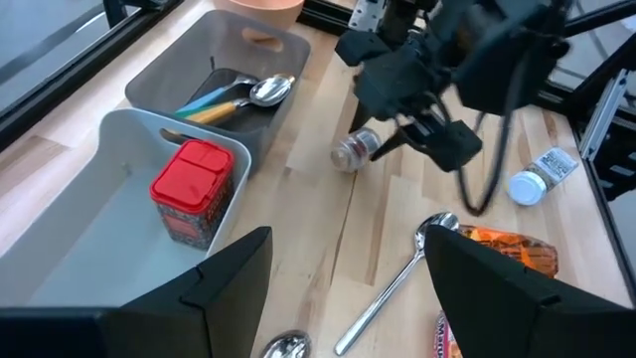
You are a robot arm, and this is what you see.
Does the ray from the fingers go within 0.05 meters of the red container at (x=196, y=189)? no
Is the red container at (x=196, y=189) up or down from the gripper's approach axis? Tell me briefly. Move the gripper down.
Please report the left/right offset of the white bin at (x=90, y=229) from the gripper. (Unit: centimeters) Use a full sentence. The side offset from the fingertips to the white bin at (x=90, y=229) works out to 22.5 centimeters left.
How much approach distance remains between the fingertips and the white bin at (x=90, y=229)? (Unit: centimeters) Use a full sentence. For the fingertips to be even with the white bin at (x=90, y=229), the arm must advance 16.7 centimeters.
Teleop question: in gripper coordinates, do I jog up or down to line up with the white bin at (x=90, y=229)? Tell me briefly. It's down in the gripper's frame.
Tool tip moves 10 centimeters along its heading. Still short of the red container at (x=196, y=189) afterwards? yes
